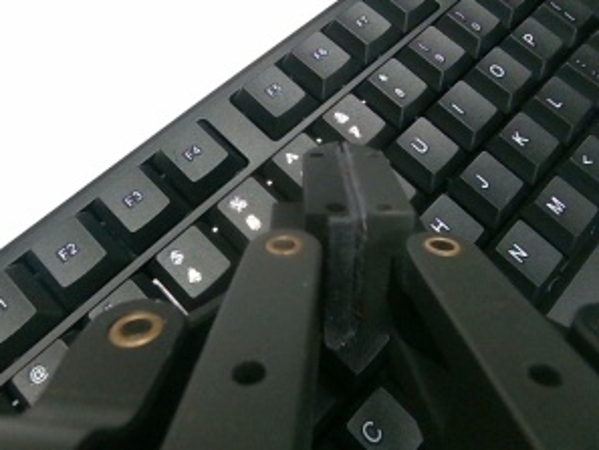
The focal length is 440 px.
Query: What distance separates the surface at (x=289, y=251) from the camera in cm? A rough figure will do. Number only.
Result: 8
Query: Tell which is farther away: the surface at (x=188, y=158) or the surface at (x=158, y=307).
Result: surface at (x=188, y=158)
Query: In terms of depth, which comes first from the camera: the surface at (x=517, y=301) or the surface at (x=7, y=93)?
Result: surface at (x=517, y=301)
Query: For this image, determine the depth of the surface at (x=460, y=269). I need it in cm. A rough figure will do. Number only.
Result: 7
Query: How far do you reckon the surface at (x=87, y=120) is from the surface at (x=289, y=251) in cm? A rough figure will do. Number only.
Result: 10
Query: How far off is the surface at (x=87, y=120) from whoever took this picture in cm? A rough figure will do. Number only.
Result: 14
